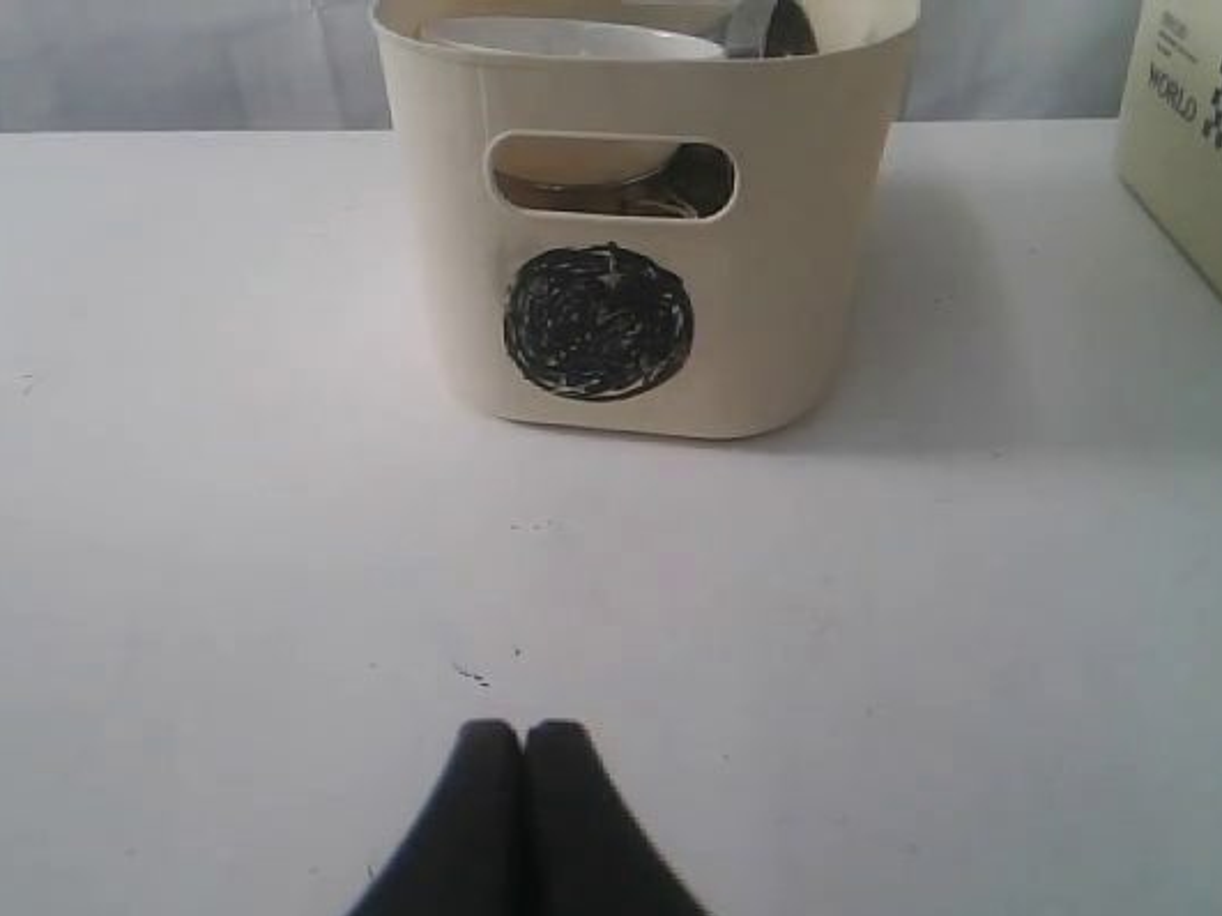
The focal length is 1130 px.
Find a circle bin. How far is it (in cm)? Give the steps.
Pixel: (686, 327)
Endpoints: (415, 219), (864, 219)
Size in the image = 864 - 415 = 449 px
True size ~ 14.9 cm
Distance from the camera = focal length * true size / size in the image = 1130 * 14.9 / 449 = 37.5 cm
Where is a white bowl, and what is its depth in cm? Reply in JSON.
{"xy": [569, 162], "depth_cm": 37.8}
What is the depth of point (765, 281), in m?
0.371
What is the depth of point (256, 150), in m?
0.674
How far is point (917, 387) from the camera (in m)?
0.447
